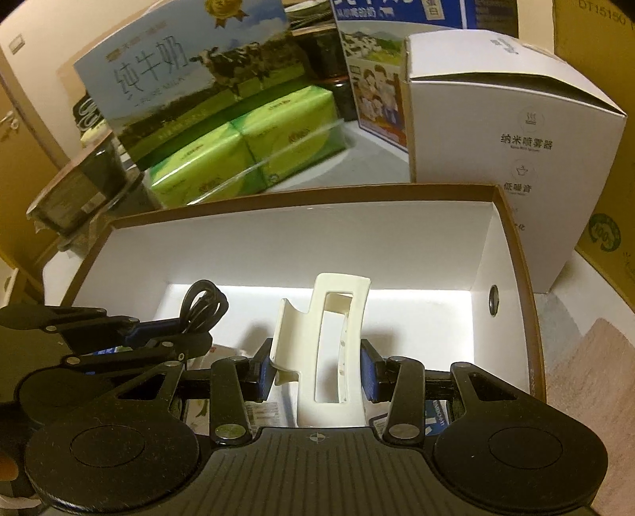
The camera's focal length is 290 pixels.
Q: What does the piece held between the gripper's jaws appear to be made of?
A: It appears to be made of white plastic.
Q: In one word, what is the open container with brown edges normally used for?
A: Storage
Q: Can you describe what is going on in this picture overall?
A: A black gripper is holding a white, open-framed piece above an open box with a white interior and brown edges. Behind it are several cartons, green plastic-wrapped packs and some dark containers on a light surface. A brown door is visible at the far left.
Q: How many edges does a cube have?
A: A cube has 12 edges.
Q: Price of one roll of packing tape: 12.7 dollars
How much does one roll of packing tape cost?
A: One roll of packing tape costs 12.7 dollars.
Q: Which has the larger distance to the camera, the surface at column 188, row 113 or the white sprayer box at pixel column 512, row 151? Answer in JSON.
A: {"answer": "surface at column 188, row 113"}
